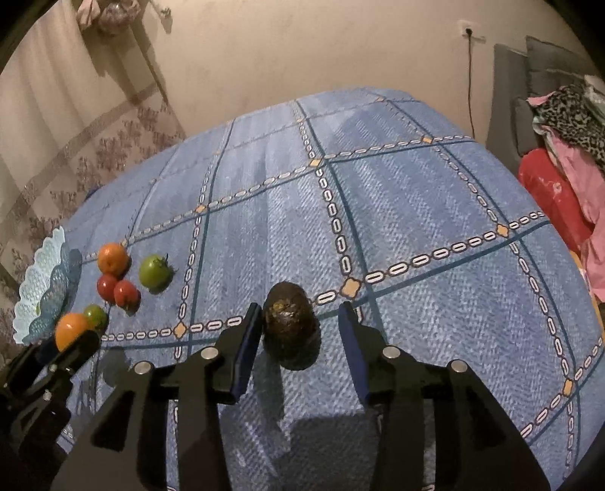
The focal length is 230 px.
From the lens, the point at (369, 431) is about 8.6 centimeters away.
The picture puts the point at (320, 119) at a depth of 27.7 centimeters.
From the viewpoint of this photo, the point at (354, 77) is 81.5 centimeters away.
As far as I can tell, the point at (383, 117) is 24.5 centimeters from the camera.
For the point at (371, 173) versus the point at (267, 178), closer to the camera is the point at (371, 173).
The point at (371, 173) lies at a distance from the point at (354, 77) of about 95.7 centimeters.
